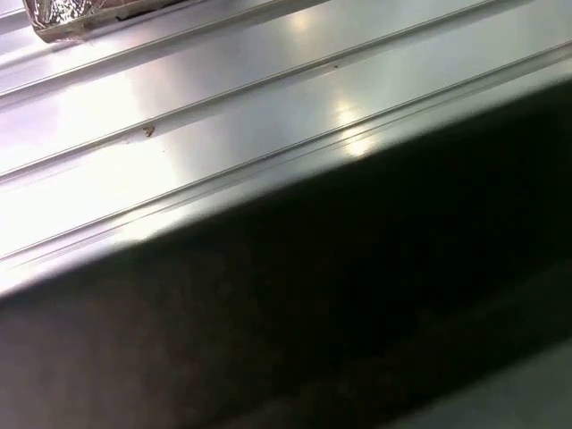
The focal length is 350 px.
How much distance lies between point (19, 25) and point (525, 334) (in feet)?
1.013

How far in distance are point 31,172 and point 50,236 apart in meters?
0.036

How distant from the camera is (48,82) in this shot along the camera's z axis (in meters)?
0.189

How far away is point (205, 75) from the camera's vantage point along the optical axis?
0.190 m

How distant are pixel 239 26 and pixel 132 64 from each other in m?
0.064

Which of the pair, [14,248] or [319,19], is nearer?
[14,248]

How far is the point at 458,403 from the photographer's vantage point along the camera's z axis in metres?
0.170

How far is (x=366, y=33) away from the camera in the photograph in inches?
7.52

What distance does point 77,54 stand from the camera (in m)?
0.190

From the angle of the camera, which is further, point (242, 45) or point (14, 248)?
point (242, 45)

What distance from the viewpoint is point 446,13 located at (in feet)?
0.631

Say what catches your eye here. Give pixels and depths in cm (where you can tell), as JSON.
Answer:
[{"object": "ribbed silver metal table", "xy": [223, 98], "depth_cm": 18.8}, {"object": "dark wall", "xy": [357, 304]}]

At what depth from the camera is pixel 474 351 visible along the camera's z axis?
17.2cm

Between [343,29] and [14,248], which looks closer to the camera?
[14,248]

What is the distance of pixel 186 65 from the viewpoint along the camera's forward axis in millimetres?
191

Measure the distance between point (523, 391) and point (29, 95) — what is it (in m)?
0.296

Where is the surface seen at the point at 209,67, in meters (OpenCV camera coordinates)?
(-0.041, -0.082, 0.191)

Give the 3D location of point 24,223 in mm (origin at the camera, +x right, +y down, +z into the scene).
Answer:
(-127, 2, 170)
